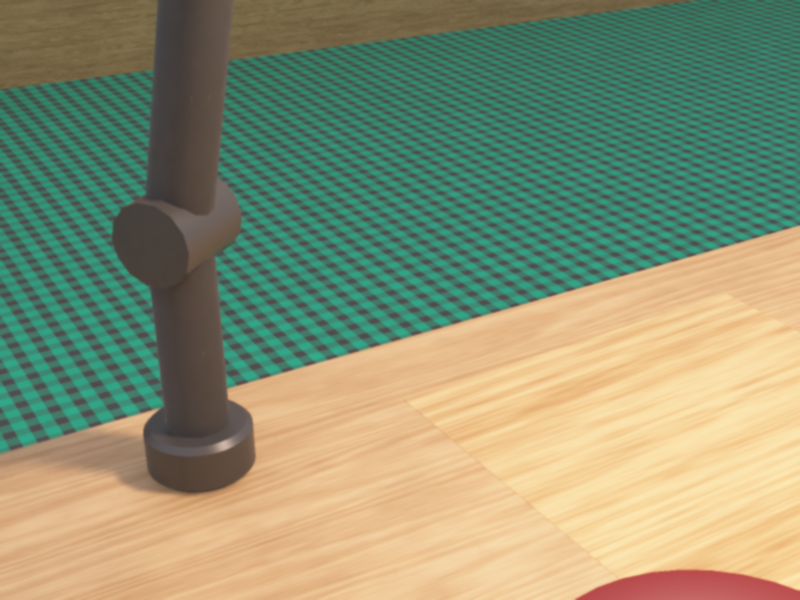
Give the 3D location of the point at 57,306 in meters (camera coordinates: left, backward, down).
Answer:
(0.648, -2.519, 0.012)

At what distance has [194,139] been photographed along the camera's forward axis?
771 mm

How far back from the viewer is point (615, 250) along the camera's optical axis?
106.19 inches

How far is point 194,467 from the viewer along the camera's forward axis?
859 mm

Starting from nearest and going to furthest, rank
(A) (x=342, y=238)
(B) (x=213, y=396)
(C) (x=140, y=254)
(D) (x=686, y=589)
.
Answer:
(D) (x=686, y=589) → (C) (x=140, y=254) → (B) (x=213, y=396) → (A) (x=342, y=238)

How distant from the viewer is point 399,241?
2758 mm

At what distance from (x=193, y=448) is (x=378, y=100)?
2.810 metres

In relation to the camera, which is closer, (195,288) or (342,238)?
(195,288)

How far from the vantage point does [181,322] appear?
82.9cm

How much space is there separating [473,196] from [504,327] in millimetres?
1917

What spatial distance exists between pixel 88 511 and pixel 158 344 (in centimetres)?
11.8

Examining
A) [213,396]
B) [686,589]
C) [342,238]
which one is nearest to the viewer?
[686,589]

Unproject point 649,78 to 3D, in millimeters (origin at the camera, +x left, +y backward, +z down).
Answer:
(-698, -3722, -620)

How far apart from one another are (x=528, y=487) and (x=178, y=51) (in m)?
0.357

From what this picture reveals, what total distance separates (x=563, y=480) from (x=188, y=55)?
1.201 feet

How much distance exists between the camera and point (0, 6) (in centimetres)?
365.5

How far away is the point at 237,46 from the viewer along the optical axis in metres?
3.955

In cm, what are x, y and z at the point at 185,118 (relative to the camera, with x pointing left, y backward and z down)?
(12.3, -76.2, -10.4)

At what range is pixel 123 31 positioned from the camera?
3.809 m

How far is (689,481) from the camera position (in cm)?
87.3

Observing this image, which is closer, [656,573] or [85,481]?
[656,573]

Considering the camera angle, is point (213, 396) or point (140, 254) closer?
point (140, 254)

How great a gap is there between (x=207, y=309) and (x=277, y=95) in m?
2.881
